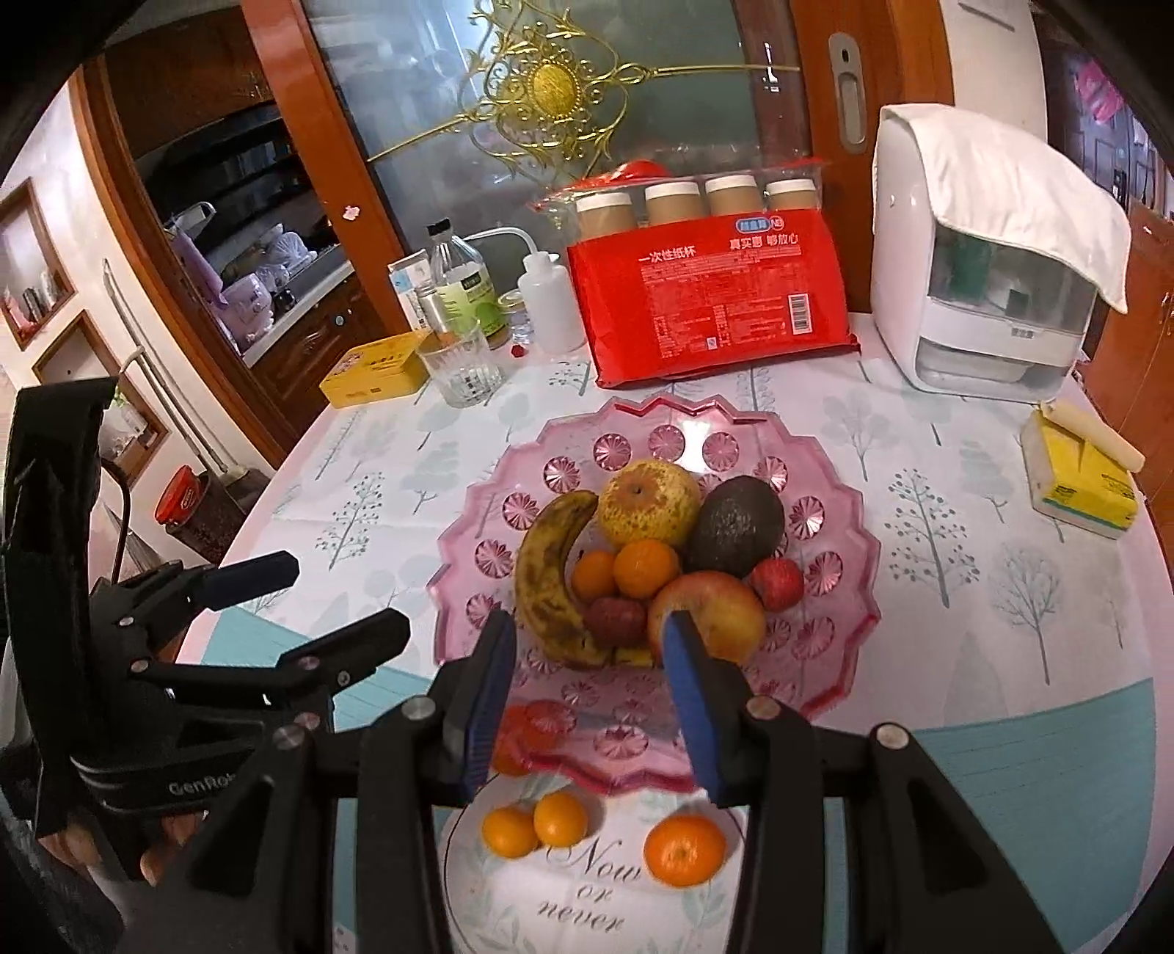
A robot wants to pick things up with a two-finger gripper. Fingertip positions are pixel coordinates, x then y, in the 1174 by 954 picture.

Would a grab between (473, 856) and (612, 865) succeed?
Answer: No

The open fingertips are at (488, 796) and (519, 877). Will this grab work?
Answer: No

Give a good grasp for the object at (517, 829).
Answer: [[478, 839], [608, 809]]

